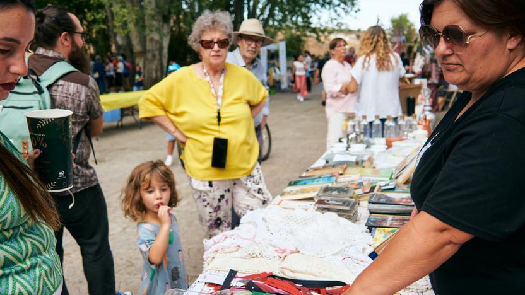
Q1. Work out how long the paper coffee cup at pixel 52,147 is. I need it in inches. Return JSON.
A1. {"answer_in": 7}

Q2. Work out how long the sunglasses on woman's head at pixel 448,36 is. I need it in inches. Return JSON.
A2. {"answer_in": 5}

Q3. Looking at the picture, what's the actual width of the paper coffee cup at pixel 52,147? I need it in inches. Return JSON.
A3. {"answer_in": 3}

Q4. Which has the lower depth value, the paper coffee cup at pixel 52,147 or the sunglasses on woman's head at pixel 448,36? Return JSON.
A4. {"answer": "sunglasses on woman's head"}

